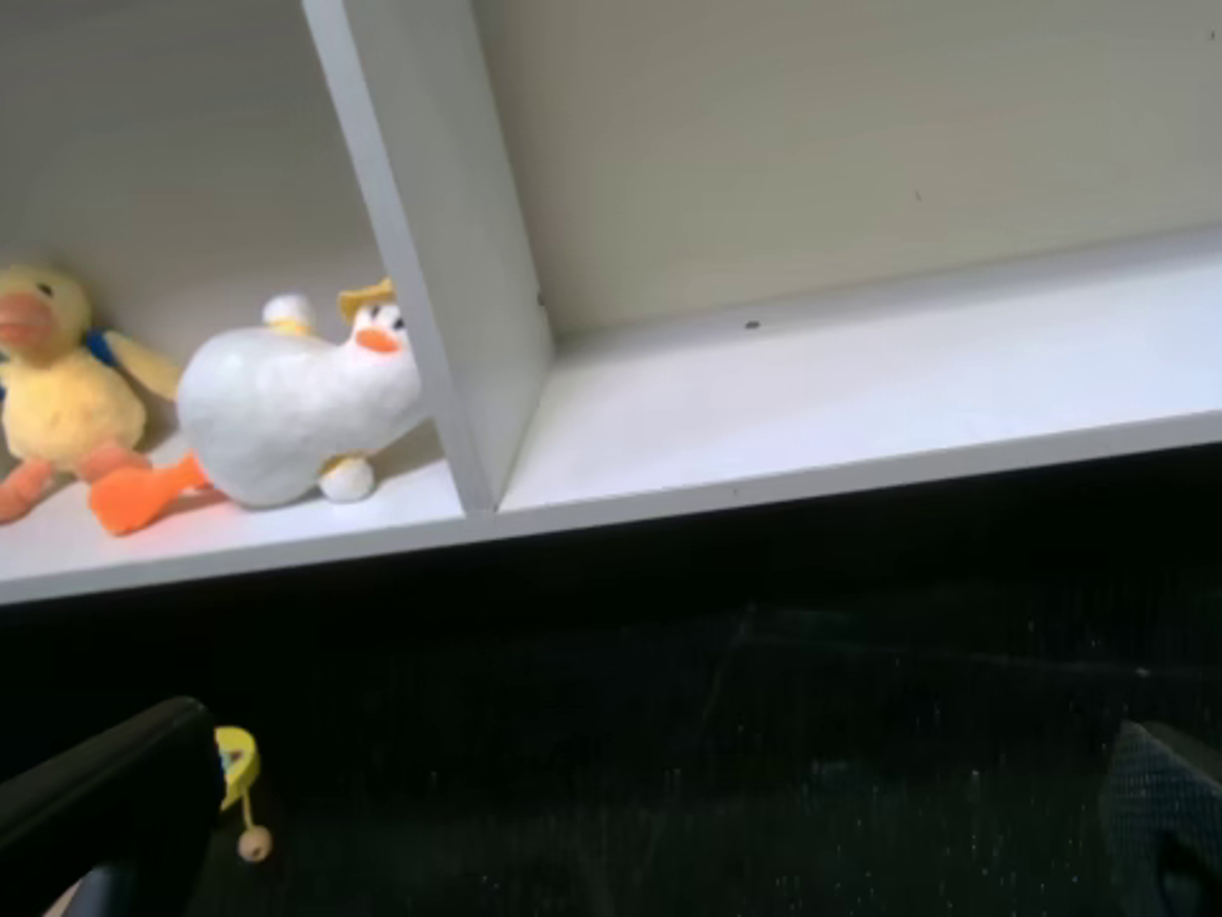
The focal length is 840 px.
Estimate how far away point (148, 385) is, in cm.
46.2
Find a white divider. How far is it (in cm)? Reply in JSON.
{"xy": [398, 47], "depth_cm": 29.2}
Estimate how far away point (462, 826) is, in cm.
30.7
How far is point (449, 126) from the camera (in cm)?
33.9
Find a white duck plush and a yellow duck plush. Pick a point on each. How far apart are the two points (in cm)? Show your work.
White duck plush: at (296, 403), depth: about 33.9 cm
Yellow duck plush: at (75, 411), depth: about 43.0 cm
Offset across the image: about 15.1 cm
Depth offset = 43.0 - 33.9 = 9.1 cm
Distance = sqrt(offset across the image^2 + depth offset^2) = sqrt(15.1^2 + 9.1^2) = 17.6 cm
